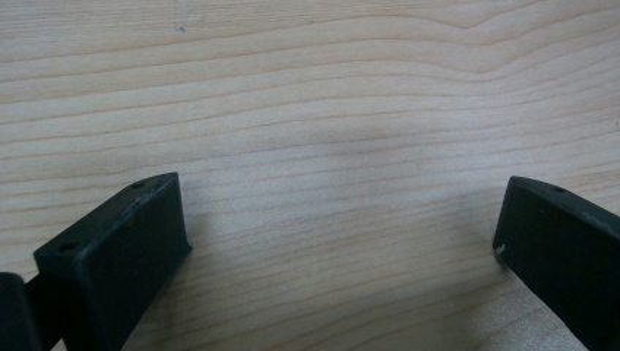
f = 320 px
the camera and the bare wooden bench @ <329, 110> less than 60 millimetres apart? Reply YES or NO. NO
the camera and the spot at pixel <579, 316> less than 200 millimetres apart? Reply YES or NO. YES
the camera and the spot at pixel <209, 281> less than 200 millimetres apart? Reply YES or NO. YES
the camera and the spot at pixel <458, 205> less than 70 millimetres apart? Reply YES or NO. NO
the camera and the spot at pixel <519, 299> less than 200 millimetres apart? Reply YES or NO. YES
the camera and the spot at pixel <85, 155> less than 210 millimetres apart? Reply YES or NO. YES
